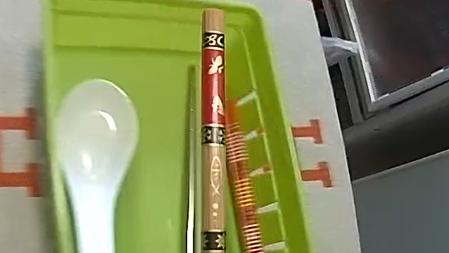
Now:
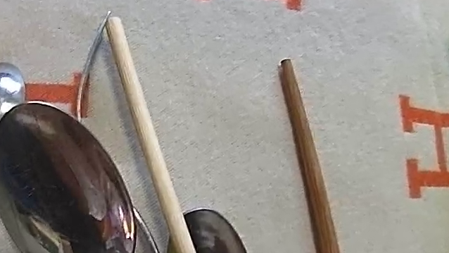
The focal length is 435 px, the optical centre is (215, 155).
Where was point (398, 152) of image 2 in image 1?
out of view
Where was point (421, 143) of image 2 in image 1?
out of view
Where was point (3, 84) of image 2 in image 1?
out of view
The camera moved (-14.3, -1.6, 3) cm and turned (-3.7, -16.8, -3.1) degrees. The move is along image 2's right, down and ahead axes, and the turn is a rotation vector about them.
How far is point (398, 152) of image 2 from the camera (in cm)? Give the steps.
Same point in image 1: out of view, so can't triangulate
Estimated depth ≈ 16.6 cm
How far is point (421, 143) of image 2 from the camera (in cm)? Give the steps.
Same point in image 1: out of view, so can't triangulate
Estimated depth ≈ 17.0 cm
